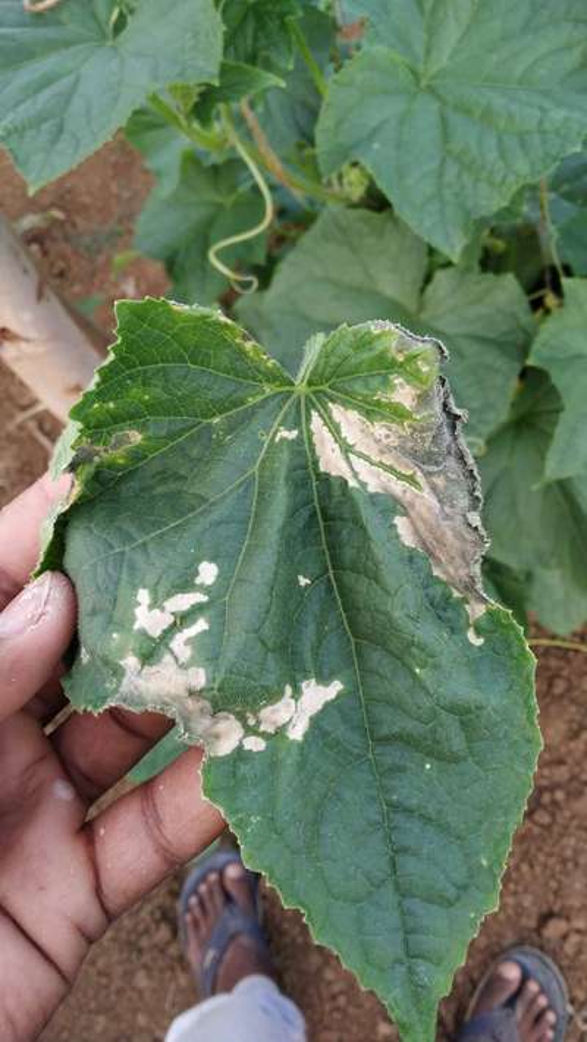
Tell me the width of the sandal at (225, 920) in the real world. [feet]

0.3 feet

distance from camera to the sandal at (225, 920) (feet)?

5.2 feet

